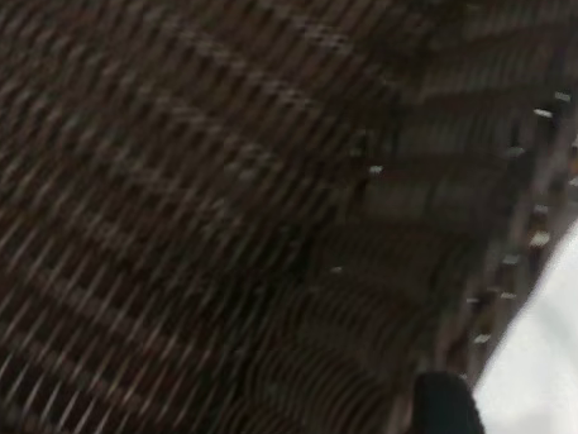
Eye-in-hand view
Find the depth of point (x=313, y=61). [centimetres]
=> 26.1 centimetres.
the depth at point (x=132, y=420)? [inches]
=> 9.8 inches.
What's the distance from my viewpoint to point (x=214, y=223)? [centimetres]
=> 25.5 centimetres.
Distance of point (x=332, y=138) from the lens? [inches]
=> 10.2 inches.
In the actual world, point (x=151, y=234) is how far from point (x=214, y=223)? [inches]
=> 0.8 inches.
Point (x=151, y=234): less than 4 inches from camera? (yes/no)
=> No.
